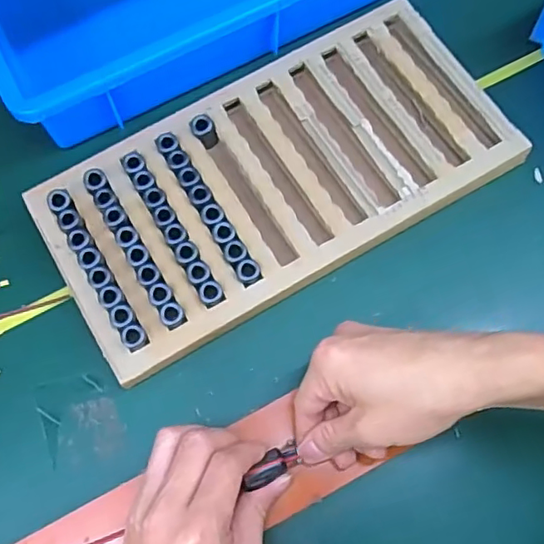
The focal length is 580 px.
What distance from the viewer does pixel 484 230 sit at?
461mm

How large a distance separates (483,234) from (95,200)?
0.30m

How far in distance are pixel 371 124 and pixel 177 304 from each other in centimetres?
21.6

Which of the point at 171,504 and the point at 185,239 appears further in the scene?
the point at 185,239

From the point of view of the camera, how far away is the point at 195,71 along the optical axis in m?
0.50

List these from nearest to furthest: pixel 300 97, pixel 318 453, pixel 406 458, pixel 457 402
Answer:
pixel 457 402, pixel 318 453, pixel 406 458, pixel 300 97

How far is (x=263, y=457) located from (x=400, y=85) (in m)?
0.32

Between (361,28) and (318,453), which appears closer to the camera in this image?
(318,453)

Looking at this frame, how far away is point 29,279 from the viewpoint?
44.8 centimetres

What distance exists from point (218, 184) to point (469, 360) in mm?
229

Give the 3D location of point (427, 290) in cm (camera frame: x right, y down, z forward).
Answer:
(11.9, 1.5, 44.8)

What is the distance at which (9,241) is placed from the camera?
45.8 centimetres

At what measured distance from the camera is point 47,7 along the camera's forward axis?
0.53 m

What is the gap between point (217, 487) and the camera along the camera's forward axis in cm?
32.9

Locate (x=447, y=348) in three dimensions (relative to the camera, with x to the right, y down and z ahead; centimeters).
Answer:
(9.7, 4.2, 32.1)

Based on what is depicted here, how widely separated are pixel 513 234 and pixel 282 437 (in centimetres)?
24.1

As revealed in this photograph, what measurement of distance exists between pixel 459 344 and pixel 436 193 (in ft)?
0.52

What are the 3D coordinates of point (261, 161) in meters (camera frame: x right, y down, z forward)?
(-0.009, -0.090, 0.473)

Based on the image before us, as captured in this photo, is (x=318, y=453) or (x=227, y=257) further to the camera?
(x=227, y=257)

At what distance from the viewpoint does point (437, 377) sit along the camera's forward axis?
312 mm

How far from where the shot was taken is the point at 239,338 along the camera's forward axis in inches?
16.81

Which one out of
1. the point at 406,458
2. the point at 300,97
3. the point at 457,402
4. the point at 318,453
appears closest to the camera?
the point at 457,402

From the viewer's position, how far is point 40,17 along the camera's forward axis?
52.5cm
